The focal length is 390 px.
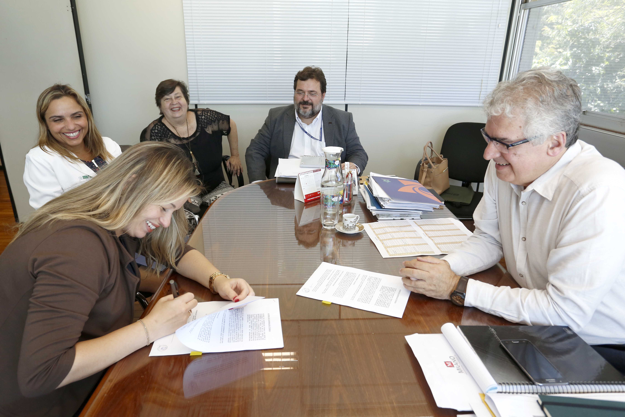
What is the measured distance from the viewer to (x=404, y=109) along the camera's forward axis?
3.78 metres

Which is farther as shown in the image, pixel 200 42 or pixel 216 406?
pixel 200 42

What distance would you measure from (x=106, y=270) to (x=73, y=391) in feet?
1.27

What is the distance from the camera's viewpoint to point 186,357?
3.01 ft

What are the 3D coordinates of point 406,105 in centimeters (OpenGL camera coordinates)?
(90, 98, -378)

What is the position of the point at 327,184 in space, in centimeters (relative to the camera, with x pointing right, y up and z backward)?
(7, 10, -173)

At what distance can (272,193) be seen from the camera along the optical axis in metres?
2.22

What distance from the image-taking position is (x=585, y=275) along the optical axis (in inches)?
39.2

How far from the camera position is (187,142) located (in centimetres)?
309

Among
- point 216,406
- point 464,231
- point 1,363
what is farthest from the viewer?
point 464,231

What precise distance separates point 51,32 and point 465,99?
3613 mm

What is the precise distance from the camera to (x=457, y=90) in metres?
3.74

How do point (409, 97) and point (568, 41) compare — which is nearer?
point (568, 41)

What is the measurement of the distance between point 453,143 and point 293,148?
4.67 ft

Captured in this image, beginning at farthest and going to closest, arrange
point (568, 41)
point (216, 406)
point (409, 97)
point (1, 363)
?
point (409, 97)
point (568, 41)
point (1, 363)
point (216, 406)

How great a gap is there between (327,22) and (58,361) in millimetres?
3348

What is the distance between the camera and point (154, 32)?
11.1ft

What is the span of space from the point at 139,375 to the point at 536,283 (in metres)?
1.16

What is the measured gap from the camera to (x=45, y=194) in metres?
2.14

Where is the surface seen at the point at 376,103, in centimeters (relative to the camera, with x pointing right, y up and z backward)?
(61, 99, -373)

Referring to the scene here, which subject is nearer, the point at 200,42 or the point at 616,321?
the point at 616,321

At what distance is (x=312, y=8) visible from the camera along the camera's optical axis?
3.42 m

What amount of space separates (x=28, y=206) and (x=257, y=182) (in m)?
2.21
